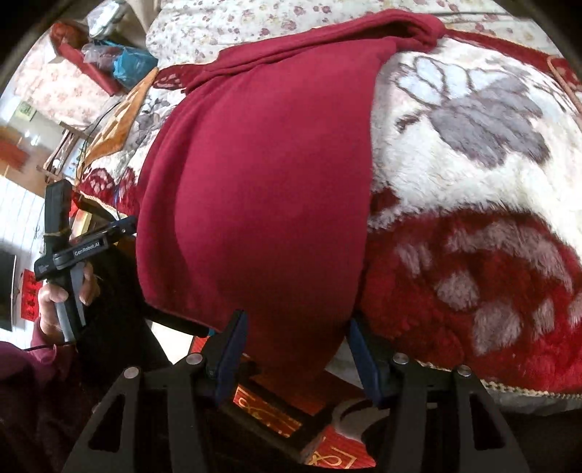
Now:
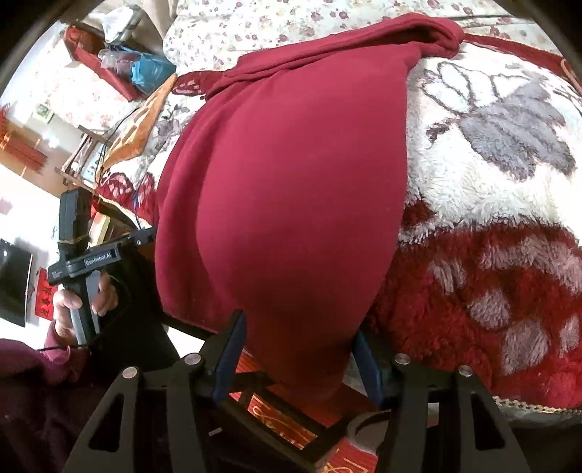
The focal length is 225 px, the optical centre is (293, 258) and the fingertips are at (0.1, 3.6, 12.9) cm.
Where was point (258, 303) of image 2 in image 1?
[242, 294]
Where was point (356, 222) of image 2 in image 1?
[324, 210]
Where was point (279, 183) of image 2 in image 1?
[252, 175]
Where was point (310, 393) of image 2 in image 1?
[296, 383]
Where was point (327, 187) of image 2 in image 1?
[297, 177]
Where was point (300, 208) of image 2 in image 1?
[272, 198]
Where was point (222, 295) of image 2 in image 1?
[203, 286]
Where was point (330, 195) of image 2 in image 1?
[300, 185]
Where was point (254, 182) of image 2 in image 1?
[229, 175]
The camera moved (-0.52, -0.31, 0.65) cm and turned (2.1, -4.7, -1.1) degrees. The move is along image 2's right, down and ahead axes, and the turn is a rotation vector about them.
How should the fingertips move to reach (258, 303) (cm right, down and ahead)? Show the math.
In image 1: (242, 294)
Lens distortion: small
Corrected for the turn = (242, 294) rotated by (-2.1, 4.7, 1.1) degrees = (260, 301)
Shift in x = 260 - 258 = 2 px, too small to triangulate
Depth ≈ 13.9 cm
Right of the camera = (x - centre x) · depth / focal length = (258 - 293) · 13.9 / 225 = -2.2 cm
Down from the camera = (y - centre y) · depth / focal length = (303 - 258) · 13.9 / 225 = 2.8 cm
From the fingertips = (right, down, depth) - fingertips = (-2.2, 2.8, 13.9) - (0.1, 3.6, 12.9) = (-2.3, -0.8, 1.0) cm
Is that point where the fingertips would close? maybe
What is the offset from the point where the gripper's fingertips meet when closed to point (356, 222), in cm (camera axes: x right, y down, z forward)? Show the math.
In image 1: (324, 210)
Lens distortion: too large to triangulate
Depth ≈ 11.0 cm
Right of the camera = (x - centre x) · depth / focal length = (356 - 293) · 11.0 / 225 = 3.1 cm
Down from the camera = (y - centre y) · depth / focal length = (222 - 258) · 11.0 / 225 = -1.8 cm
From the fingertips = (right, down, depth) - fingertips = (3.1, -1.8, 11.0) - (0.1, 3.6, 12.9) = (3.0, -5.4, -1.9) cm
Is that point where the fingertips would close? no
